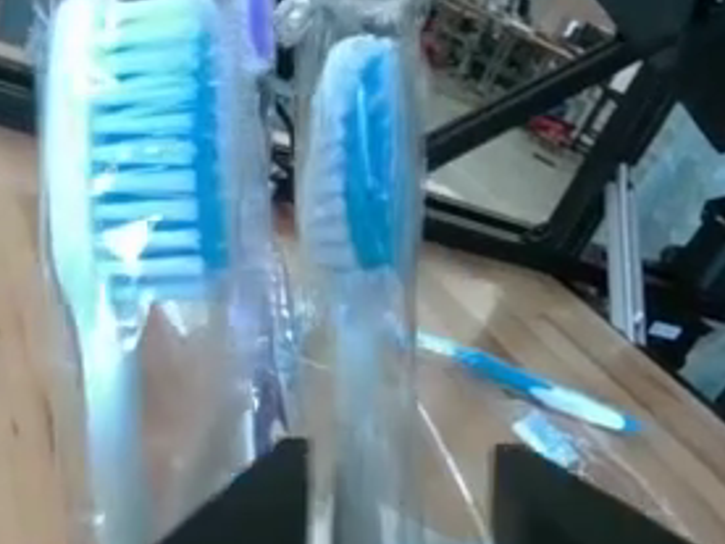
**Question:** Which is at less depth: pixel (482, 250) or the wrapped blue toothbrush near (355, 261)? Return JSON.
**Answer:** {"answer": "wrapped blue toothbrush near (355, 261)"}

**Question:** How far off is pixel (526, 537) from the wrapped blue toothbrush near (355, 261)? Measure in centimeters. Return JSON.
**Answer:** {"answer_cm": 3.5}

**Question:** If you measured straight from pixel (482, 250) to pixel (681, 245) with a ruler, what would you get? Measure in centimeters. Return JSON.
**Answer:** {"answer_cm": 35.5}

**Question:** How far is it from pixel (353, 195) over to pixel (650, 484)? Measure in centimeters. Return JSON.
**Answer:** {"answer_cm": 40.5}

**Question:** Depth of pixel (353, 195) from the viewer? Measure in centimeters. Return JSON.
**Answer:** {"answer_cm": 9.6}

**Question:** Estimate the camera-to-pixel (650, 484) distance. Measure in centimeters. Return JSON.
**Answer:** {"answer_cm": 45.1}

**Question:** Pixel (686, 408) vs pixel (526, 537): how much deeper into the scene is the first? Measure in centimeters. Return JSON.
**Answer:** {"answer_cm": 51.1}

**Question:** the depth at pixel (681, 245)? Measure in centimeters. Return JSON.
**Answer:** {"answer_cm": 96.1}

